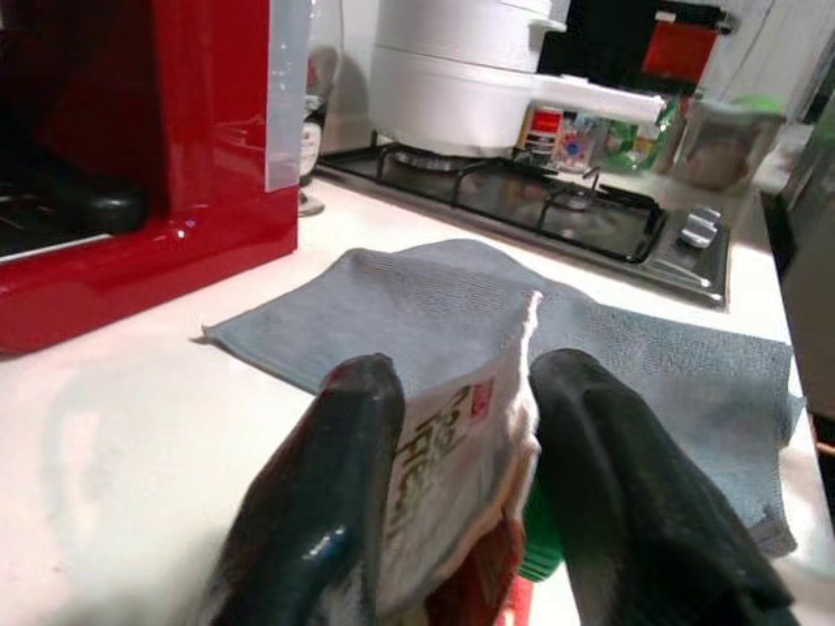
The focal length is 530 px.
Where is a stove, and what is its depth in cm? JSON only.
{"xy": [609, 227], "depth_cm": 50.8}
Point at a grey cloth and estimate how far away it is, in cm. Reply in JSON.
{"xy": [436, 307], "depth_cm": 32.8}
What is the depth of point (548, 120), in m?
0.75
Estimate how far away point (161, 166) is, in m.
0.28
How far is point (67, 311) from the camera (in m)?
0.25
